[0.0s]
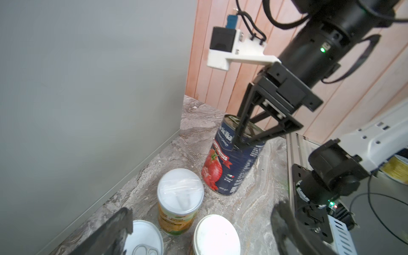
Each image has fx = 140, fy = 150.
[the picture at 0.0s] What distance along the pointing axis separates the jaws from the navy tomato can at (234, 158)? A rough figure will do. 107mm.
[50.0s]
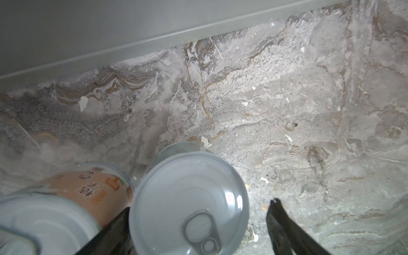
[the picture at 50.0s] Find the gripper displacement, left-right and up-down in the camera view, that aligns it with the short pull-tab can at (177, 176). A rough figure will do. 13mm left and 26mm up.
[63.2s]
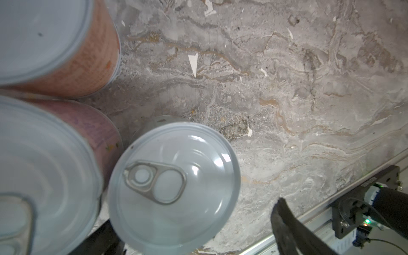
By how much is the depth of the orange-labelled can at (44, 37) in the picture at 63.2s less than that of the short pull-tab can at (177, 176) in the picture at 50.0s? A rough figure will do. 32mm.
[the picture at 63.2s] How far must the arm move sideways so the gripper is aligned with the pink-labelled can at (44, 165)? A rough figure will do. 65mm left.
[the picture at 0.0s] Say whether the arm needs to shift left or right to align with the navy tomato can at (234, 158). Right.
